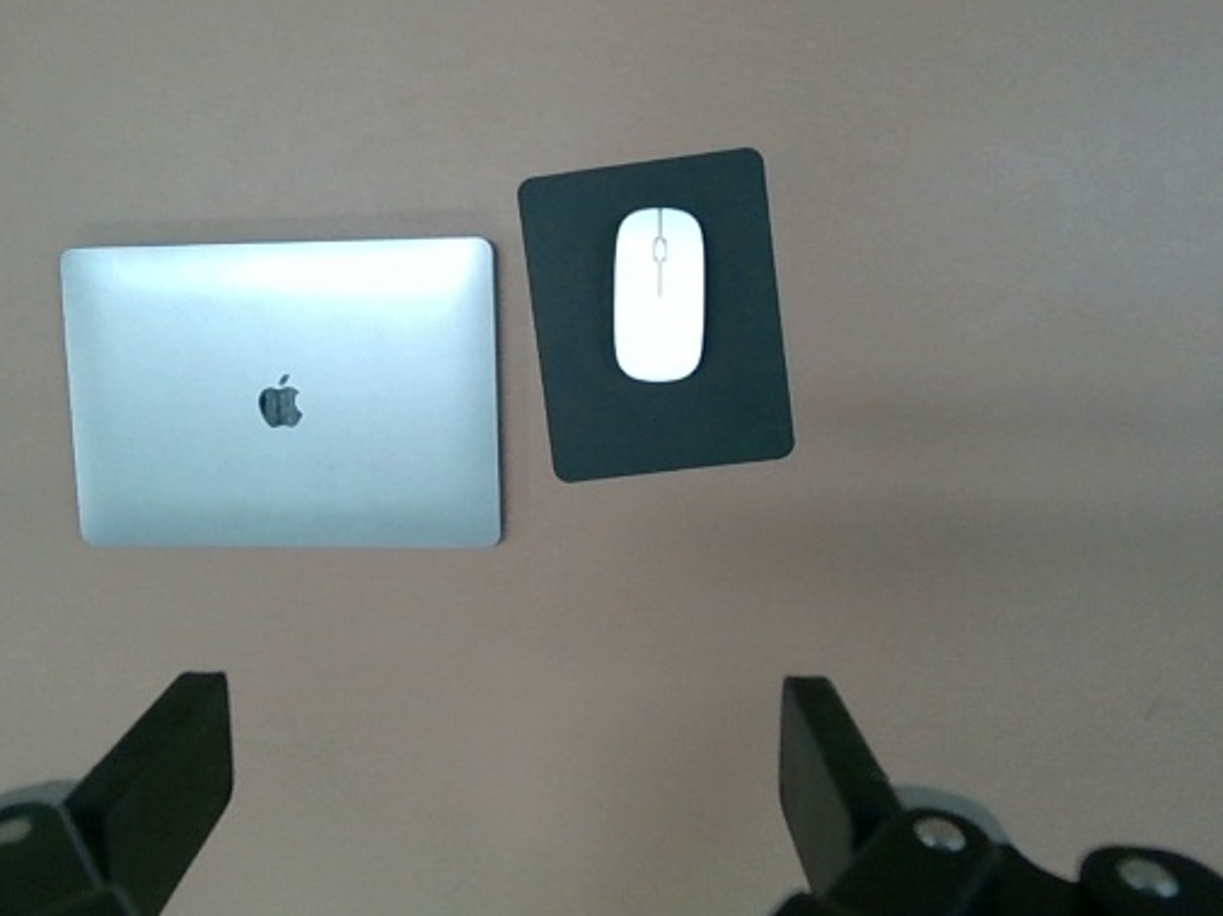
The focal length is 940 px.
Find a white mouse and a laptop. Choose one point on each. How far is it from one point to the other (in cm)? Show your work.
White mouse: pixel (661, 252), depth ~ 60.9 cm
Laptop: pixel (274, 395), depth ~ 64.6 cm
Gap in the image plane ~ 27.9 cm
Depth gap = 64.6 - 60.9 = 3.7 cm
Distance = sqrt(gap in the image plane**2 + depth gap**2) = sqrt(27.9**2 + 3.7**2) = 28.1 cm
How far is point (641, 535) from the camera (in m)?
0.647
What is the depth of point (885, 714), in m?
0.648
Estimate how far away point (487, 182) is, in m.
0.630
